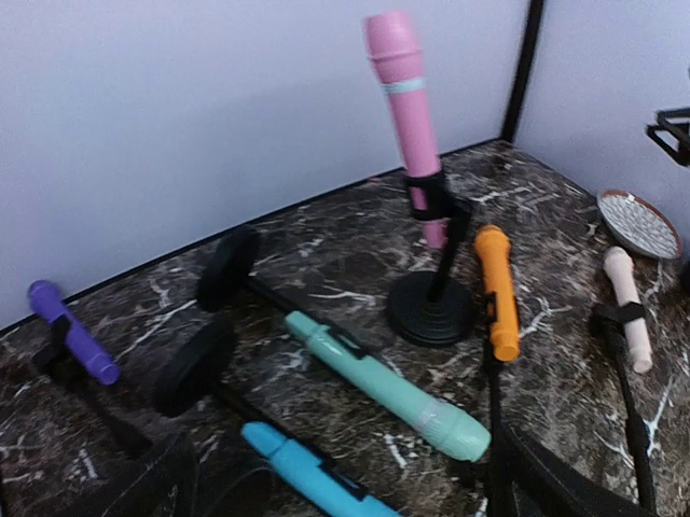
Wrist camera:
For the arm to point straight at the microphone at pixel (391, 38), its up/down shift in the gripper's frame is 14.4 centimetres up.
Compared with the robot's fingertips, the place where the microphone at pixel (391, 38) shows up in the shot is higher.
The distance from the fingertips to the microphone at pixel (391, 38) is 28.2 centimetres.
